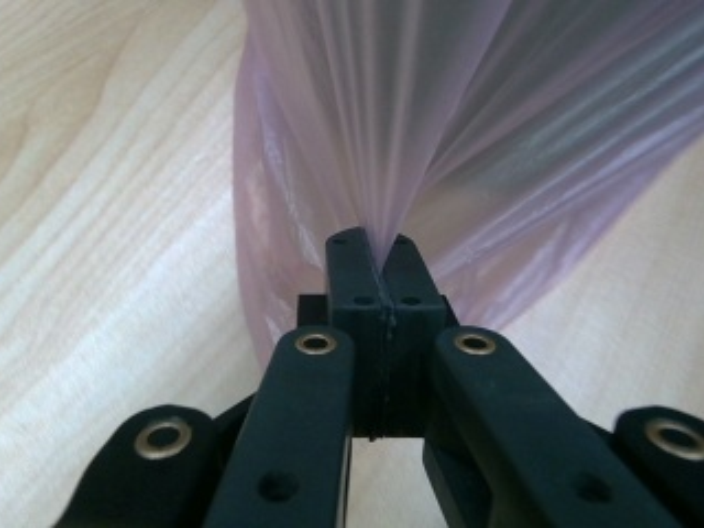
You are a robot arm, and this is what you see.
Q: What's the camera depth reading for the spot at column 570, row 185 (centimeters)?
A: Close to 16.9 cm.
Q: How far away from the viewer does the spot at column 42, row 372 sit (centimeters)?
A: Maybe 13.1 cm.
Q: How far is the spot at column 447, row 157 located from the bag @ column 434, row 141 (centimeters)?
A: Straight line: 1.2 cm.
